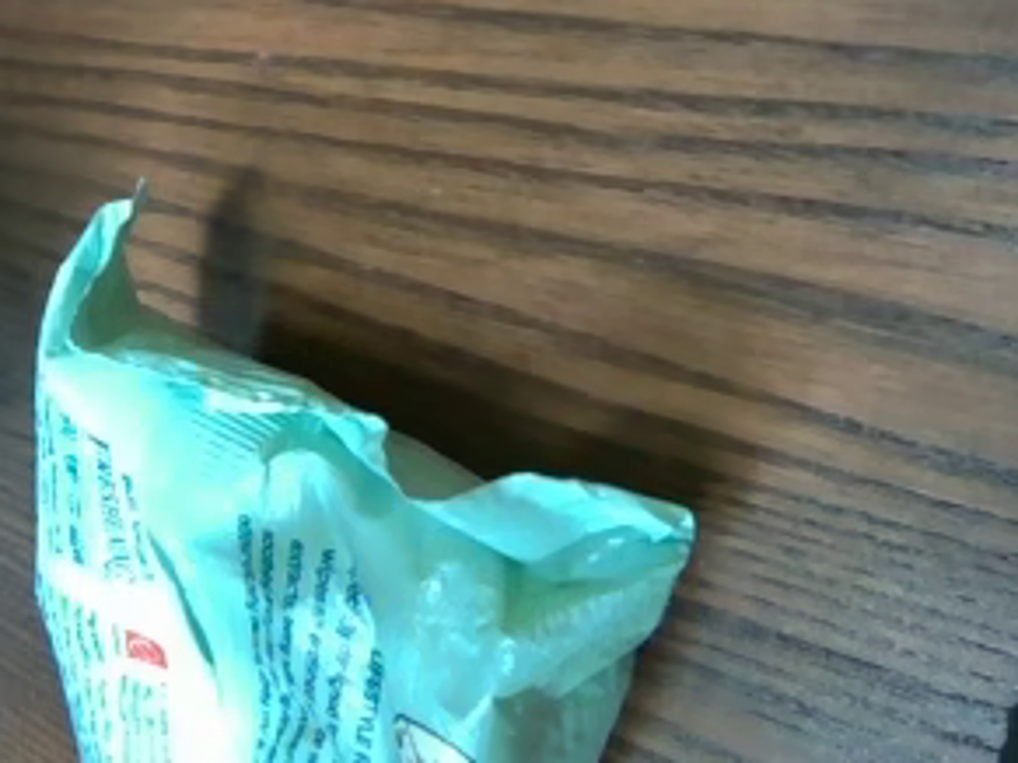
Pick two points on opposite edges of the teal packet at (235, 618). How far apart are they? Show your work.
Physical size ≈ 6.6 cm
Edge pixels: (40, 542), (597, 760)
Apparent size = √((597 − 40)² + (760 − 542)²) = 598 px
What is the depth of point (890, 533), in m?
0.100
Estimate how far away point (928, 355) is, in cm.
9.4
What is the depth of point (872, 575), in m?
0.102
